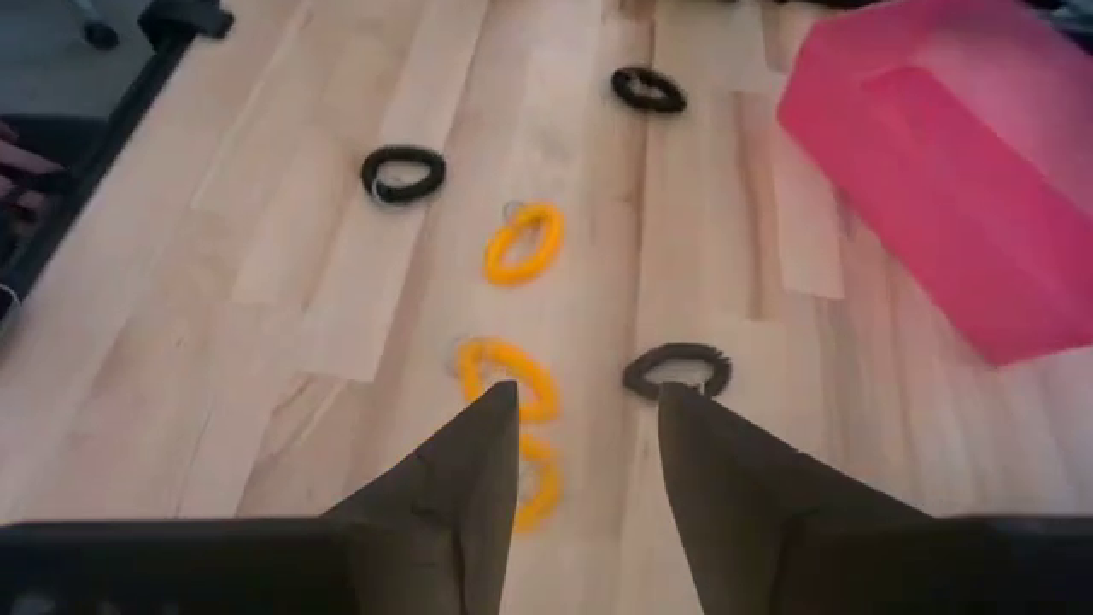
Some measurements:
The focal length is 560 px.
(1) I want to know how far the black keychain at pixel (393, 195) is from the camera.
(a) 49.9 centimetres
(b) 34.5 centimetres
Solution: b
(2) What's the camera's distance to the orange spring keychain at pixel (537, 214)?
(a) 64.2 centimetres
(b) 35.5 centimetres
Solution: b
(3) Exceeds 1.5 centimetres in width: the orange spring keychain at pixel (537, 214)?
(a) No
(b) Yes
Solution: b
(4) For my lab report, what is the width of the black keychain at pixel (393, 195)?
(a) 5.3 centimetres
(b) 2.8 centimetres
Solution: a
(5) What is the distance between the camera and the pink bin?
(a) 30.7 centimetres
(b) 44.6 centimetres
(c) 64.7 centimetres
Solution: b
